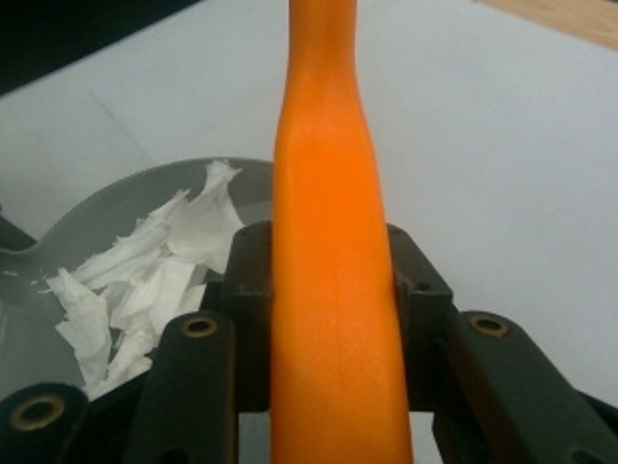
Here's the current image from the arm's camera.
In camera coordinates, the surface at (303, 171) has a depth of 9.4 centimetres.
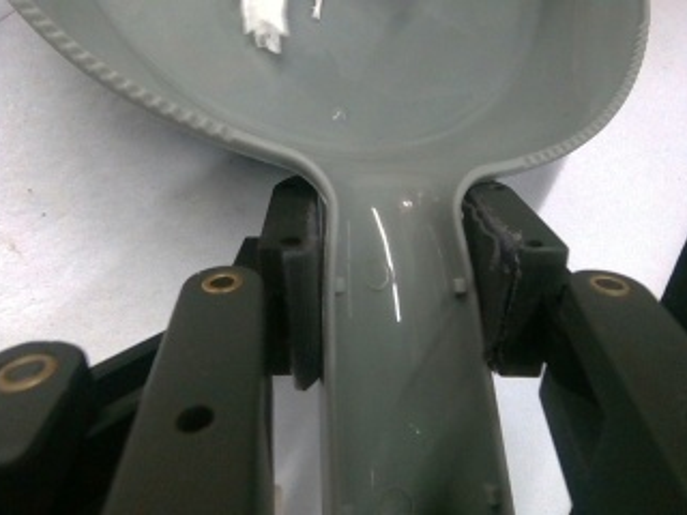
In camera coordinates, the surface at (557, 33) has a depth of 14.3 centimetres.
